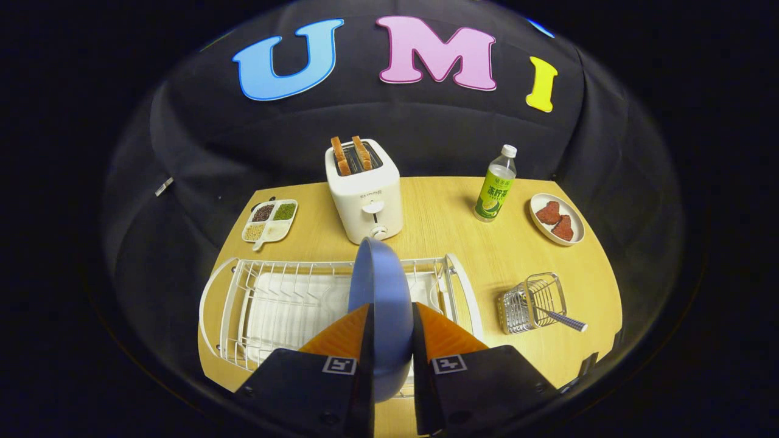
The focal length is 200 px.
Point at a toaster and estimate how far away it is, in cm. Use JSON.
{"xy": [364, 194], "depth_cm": 30.8}
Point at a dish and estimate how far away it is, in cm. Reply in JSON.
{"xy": [557, 219], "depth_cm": 43.0}
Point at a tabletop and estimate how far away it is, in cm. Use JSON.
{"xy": [450, 219], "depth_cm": 46.2}
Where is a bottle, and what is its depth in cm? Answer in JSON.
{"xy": [496, 185], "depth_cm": 36.4}
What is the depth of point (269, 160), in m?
0.499
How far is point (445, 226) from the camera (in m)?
0.445
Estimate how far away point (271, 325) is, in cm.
26.6
